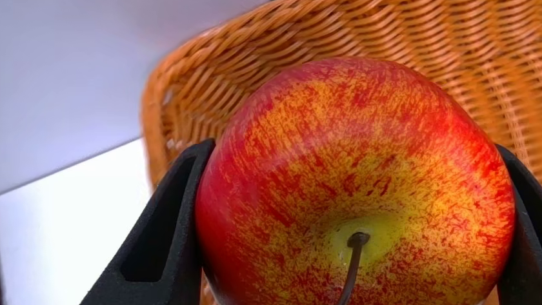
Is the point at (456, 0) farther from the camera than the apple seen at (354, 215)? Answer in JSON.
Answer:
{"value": true}
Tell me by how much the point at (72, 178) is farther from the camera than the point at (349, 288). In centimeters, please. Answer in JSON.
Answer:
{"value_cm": 28.8}
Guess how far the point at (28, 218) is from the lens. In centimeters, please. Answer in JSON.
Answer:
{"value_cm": 37.9}
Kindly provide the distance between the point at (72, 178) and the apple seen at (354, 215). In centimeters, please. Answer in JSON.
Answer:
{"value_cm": 34.2}
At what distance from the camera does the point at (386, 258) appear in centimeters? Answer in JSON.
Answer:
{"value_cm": 8.2}
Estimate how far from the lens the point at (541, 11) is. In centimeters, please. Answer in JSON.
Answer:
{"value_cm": 21.3}
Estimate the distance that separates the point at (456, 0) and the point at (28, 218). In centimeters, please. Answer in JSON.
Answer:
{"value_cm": 37.4}
